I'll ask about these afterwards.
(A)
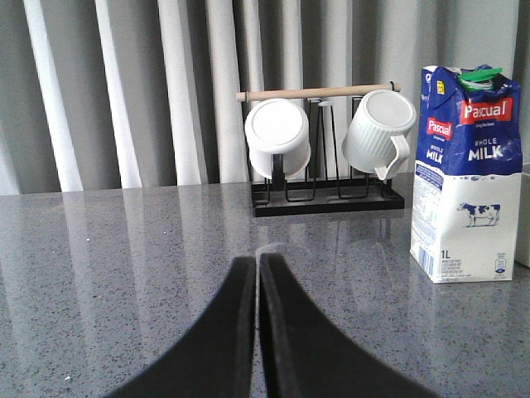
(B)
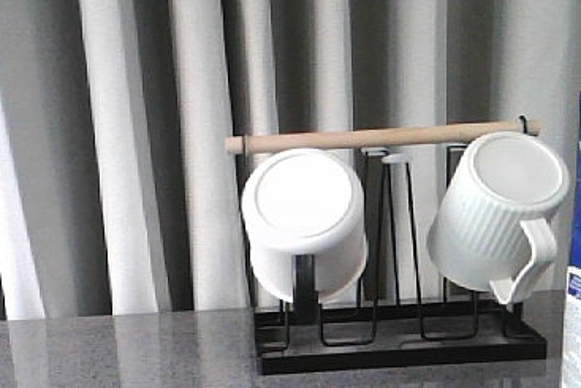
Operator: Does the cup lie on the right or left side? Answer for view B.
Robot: right
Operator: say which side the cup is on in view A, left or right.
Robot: right
